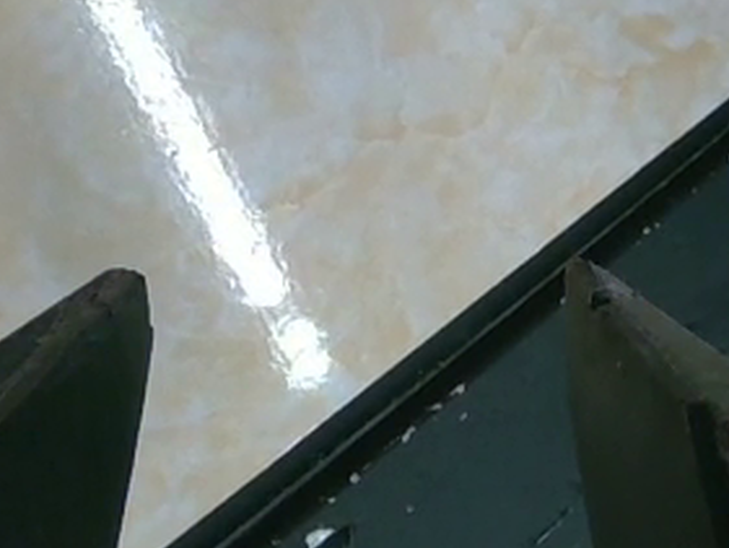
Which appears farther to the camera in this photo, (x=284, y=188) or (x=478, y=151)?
(x=478, y=151)

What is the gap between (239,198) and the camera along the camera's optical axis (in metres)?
0.29

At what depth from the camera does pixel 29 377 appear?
0.332 feet

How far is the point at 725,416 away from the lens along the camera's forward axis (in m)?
0.09

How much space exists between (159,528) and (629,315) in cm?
20.2

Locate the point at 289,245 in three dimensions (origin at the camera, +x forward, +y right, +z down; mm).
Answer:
(304, -23, -9)

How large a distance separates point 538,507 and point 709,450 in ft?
0.91

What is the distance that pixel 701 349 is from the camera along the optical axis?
11.1cm

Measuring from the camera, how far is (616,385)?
4.66 inches

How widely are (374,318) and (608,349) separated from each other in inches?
7.90

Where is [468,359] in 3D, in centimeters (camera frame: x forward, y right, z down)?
(34.1, 3.4, 2.8)

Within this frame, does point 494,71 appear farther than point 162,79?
Yes

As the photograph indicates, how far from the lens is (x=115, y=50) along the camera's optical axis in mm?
271

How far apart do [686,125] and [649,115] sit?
0.02 m

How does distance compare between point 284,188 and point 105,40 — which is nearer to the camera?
point 105,40

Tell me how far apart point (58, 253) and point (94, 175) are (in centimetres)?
2.3

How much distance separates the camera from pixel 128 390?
0.450 ft

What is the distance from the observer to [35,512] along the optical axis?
0.10m

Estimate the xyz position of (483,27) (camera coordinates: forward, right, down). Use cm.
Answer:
(33.5, 4.0, -8.3)

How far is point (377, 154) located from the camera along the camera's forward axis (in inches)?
12.49

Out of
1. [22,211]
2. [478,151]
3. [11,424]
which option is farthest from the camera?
[478,151]

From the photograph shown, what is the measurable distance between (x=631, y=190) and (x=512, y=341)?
7.8 cm

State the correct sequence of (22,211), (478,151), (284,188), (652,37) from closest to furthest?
(22,211)
(284,188)
(478,151)
(652,37)
